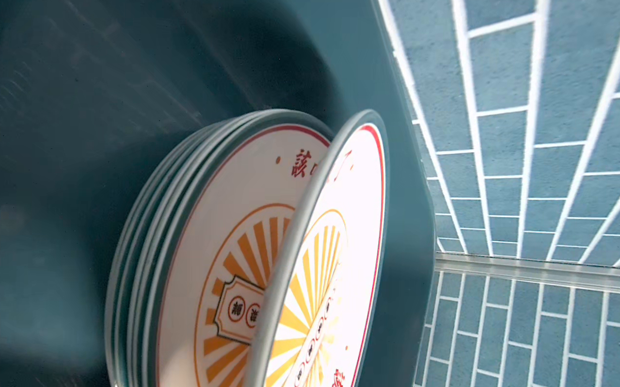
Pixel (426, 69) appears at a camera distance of 31.0 centimeters.
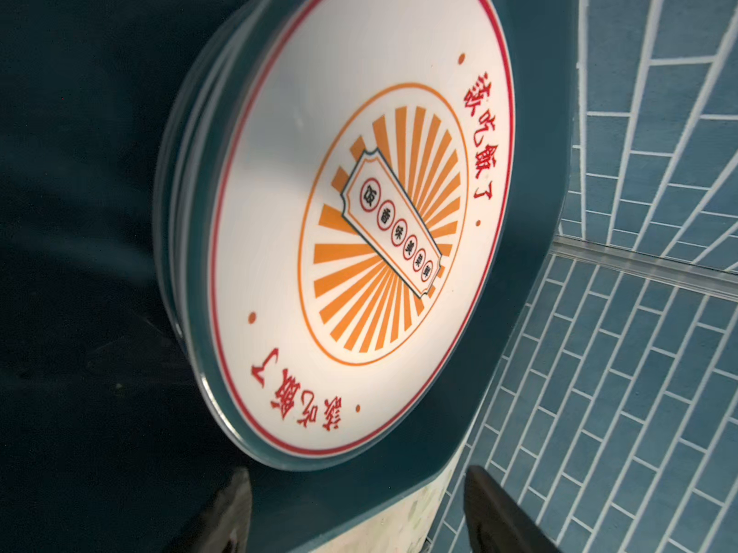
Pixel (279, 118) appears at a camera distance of 8.2 centimeters.
